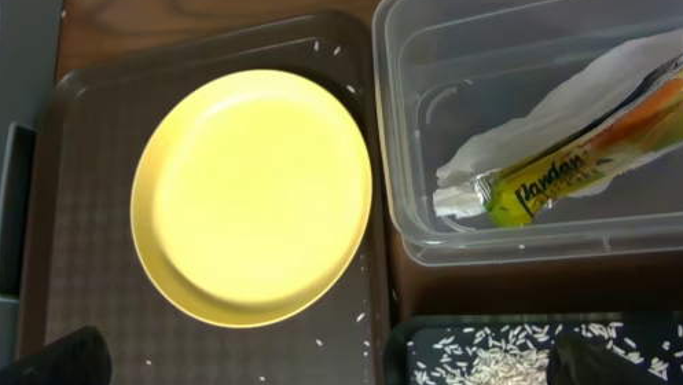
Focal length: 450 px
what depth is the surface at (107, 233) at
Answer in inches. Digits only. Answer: 14.0
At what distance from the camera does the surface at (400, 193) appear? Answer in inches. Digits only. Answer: 9.8
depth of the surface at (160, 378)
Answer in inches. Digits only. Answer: 12.5
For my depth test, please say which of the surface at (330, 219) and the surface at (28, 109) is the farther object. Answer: surface at (28, 109)
